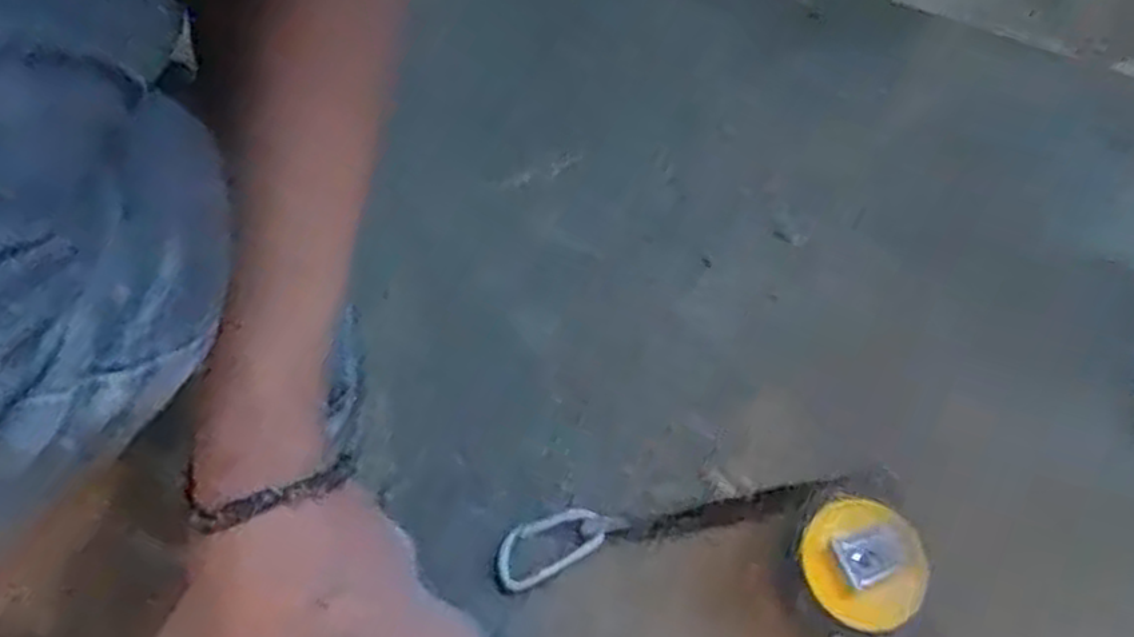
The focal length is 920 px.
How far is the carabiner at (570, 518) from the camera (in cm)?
44.5
